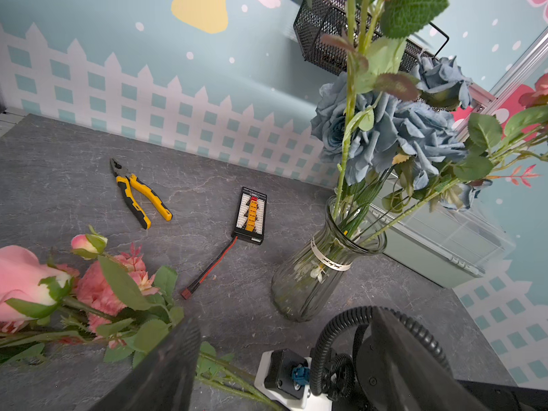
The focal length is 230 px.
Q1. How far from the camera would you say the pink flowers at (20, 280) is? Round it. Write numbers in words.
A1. twenty-four centimetres

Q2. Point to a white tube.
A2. white tube not found

